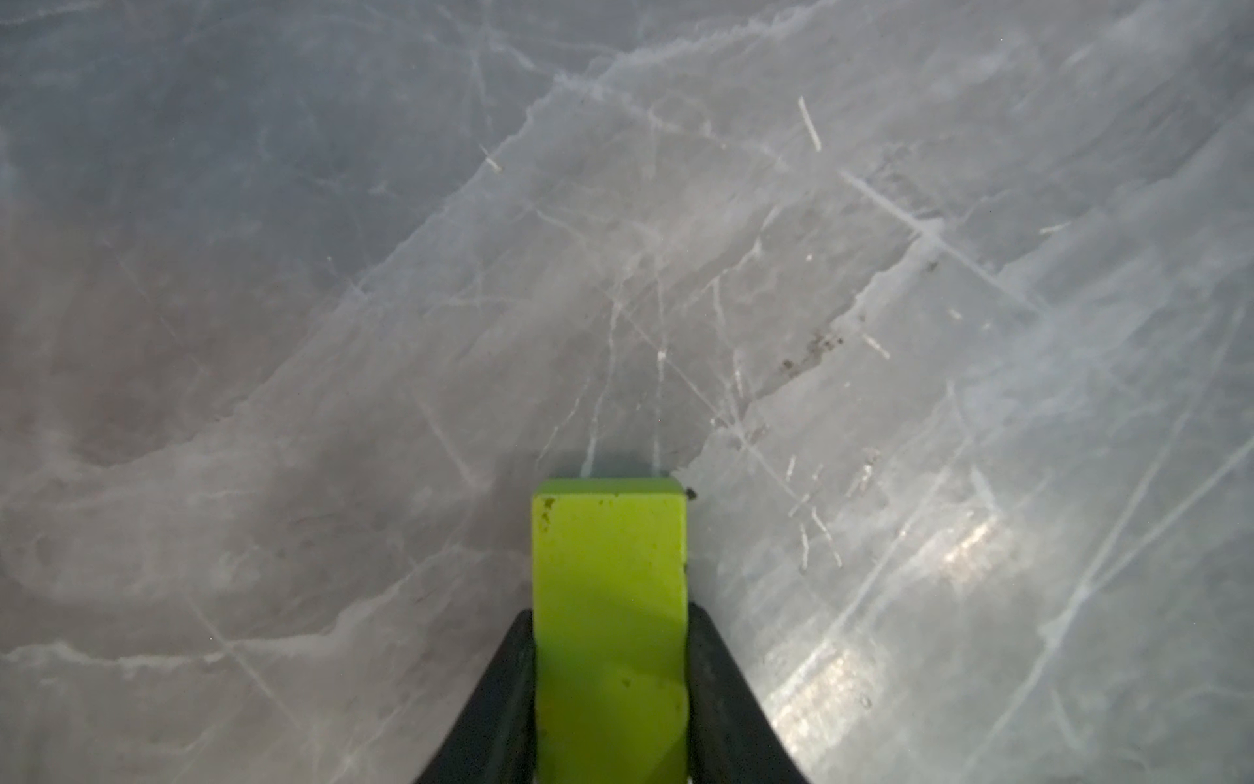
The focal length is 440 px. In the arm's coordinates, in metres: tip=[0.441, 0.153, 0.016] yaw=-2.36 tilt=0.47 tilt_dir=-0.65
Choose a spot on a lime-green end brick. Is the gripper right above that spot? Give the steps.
Lime-green end brick: at (611, 609)
Spot straight below the gripper: (616, 634)
Gap right in the picture ≈ 0.000 m
Gap up in the picture ≈ 0.010 m
Picture right, in the arm's axes = (cos(yaw), sin(yaw)) = (cos(-2.36), sin(-2.36)) = (-0.710, -0.704)
Picture up, in the arm's axes = (-sin(yaw), cos(yaw)) = (0.704, -0.710)
Move = gap right × picture right + gap up × picture up = 0.000 × (-0.710, -0.704) + 0.010 × (0.704, -0.710) = (0.007, -0.007) m
Goal = tip + move = (0.441, 0.153) + (0.007, -0.007) = (0.448, 0.146) m
Distance to move = √(0.007² + (-0.007)²) = 0.010 m
Lined up (within 0.02 m)? 0.010 < 0.02, so yes
